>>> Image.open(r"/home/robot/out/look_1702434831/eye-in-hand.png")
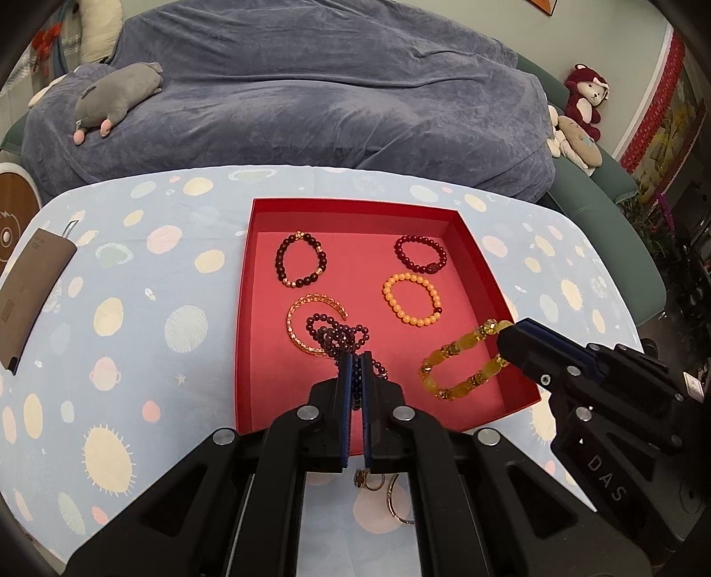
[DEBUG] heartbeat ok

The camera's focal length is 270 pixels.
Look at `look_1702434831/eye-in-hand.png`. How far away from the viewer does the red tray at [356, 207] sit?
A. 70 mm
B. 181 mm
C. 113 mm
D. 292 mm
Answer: D
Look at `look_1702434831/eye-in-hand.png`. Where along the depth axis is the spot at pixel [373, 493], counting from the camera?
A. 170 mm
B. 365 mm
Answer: A
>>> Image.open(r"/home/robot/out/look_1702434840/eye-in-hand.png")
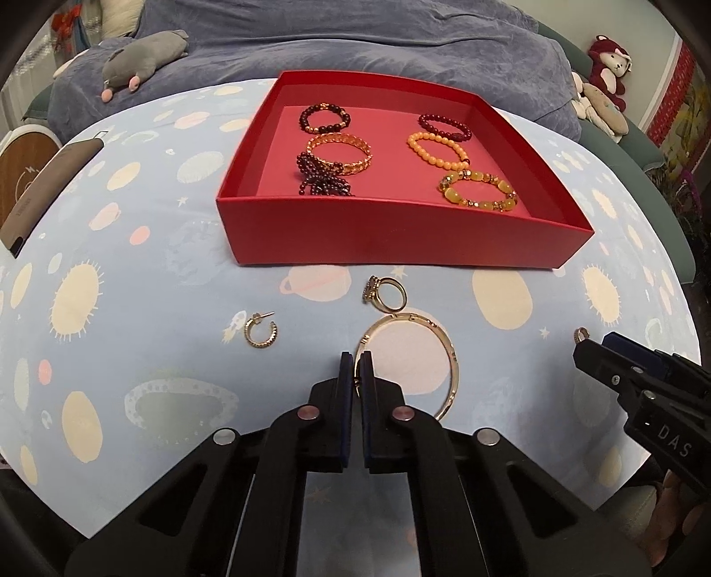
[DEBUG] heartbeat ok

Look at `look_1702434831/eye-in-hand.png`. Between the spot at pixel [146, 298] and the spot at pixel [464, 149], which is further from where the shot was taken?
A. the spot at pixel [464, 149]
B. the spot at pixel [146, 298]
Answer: A
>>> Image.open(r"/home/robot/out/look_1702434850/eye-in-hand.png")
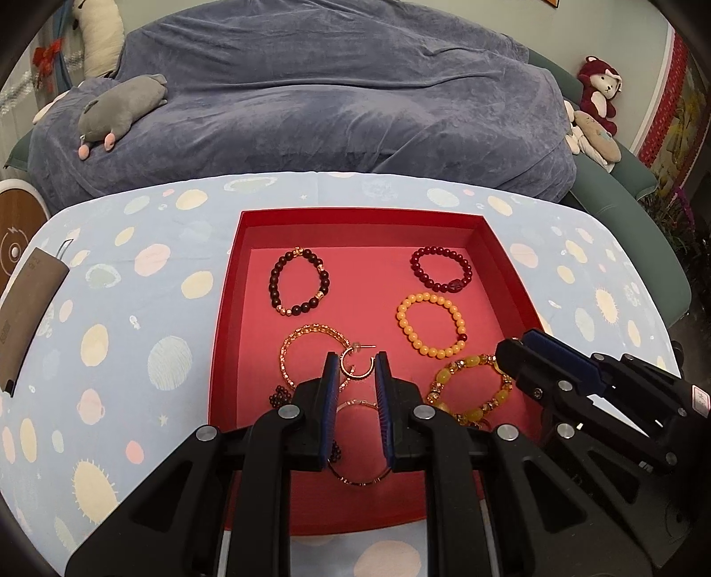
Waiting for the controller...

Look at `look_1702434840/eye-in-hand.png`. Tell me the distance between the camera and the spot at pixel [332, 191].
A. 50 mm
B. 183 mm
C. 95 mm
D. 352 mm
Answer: B
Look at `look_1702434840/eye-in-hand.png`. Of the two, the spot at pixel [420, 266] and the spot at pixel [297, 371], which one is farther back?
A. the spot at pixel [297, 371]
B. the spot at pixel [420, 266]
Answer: B
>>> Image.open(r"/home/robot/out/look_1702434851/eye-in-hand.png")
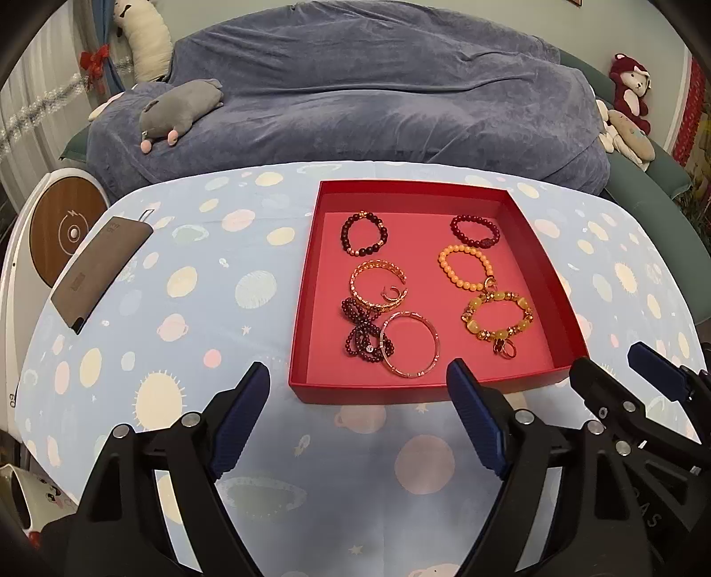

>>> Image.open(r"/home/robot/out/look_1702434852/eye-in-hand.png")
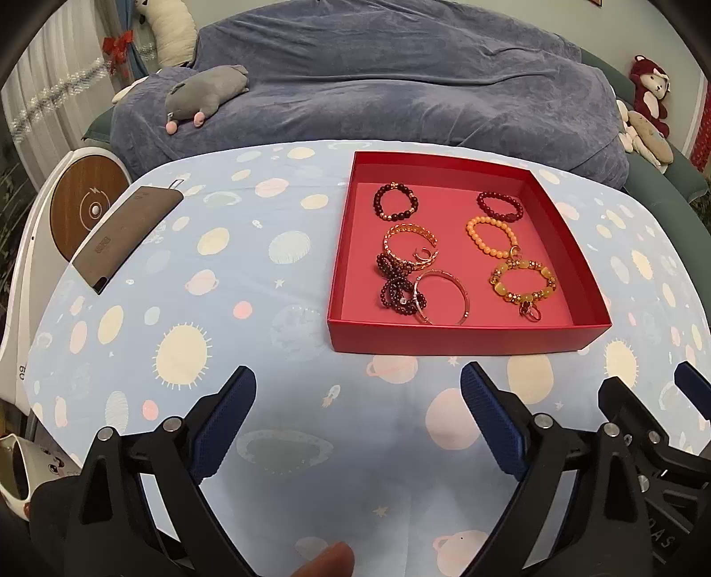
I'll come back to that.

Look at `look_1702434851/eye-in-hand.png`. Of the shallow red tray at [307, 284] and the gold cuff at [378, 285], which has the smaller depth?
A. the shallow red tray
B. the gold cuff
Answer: A
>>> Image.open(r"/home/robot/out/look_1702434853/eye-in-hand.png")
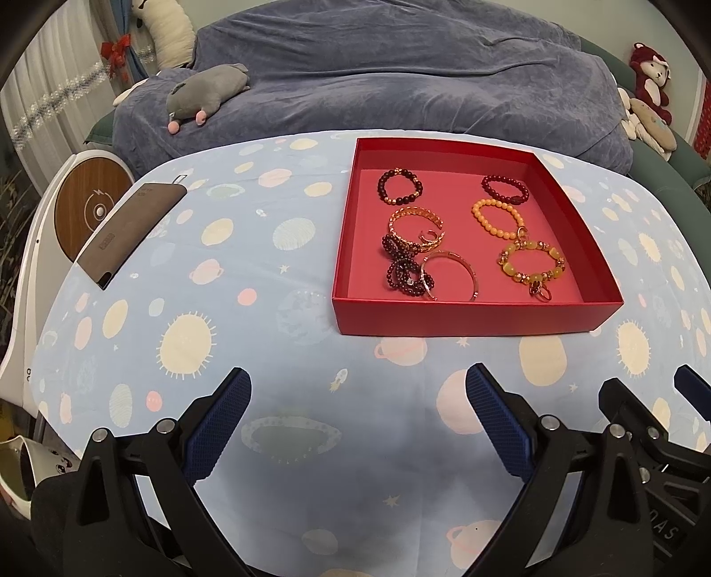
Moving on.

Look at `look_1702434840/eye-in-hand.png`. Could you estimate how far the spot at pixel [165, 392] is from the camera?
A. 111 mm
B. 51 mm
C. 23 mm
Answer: A
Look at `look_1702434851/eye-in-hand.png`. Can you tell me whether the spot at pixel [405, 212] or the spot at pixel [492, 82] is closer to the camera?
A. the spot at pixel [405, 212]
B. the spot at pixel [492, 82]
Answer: A
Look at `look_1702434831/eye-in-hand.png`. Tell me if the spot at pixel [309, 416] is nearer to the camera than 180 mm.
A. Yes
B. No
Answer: A
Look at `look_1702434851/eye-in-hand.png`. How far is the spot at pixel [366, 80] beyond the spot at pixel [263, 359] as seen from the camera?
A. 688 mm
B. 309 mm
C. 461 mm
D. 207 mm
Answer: A
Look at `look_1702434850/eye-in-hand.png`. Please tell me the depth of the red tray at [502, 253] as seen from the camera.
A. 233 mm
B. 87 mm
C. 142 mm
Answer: A
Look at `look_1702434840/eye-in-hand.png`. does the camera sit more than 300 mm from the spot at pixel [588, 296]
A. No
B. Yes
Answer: A
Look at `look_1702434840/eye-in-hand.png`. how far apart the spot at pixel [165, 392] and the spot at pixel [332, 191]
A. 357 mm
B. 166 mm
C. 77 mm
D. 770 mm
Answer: B
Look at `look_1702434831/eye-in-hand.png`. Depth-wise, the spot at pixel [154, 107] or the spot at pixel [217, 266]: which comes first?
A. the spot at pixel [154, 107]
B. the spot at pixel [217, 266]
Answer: B
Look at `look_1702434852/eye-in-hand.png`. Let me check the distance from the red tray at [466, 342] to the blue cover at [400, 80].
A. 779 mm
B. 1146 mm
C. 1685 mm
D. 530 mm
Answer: B
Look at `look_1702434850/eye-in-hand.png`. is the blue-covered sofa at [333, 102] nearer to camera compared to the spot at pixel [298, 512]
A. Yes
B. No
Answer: B
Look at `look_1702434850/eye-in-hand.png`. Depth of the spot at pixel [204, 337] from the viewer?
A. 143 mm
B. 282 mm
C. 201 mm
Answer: C
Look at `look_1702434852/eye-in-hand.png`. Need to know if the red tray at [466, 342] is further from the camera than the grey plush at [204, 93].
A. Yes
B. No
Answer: B
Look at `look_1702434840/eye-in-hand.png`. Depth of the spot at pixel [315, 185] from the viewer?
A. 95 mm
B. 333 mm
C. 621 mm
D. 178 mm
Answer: D
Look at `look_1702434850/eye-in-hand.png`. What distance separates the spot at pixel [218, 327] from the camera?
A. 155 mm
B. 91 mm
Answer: A
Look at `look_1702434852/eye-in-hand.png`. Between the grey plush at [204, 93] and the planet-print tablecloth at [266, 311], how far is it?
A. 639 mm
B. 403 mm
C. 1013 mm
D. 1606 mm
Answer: C
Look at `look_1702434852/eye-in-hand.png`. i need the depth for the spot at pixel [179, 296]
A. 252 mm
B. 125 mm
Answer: A
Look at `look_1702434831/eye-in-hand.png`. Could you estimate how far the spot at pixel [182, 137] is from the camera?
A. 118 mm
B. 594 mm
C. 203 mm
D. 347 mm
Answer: B
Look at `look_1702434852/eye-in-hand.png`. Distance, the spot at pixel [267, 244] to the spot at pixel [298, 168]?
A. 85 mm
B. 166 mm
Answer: B
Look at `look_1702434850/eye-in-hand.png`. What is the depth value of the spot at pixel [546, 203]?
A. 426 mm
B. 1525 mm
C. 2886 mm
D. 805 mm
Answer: A
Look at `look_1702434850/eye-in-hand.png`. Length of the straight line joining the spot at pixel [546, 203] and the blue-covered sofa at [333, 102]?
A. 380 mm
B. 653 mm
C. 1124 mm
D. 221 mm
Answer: B
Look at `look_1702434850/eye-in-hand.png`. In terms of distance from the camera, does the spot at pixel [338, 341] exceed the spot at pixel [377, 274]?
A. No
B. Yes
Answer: A
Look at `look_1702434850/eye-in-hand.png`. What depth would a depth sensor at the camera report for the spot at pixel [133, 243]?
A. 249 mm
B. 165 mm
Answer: A
